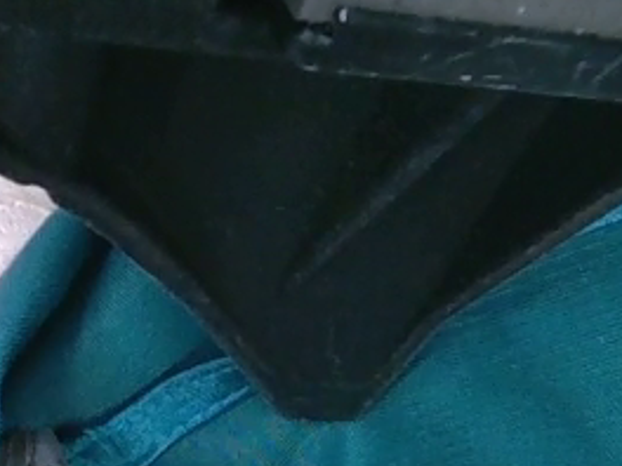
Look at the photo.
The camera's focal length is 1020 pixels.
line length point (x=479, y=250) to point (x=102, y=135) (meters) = 0.052
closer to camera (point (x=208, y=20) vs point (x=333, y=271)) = point (x=208, y=20)
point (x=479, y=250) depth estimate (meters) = 0.128
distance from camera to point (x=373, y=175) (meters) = 0.110
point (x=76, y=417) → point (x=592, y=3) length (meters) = 0.115
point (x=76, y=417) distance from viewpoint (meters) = 0.165
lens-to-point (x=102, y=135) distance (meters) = 0.095
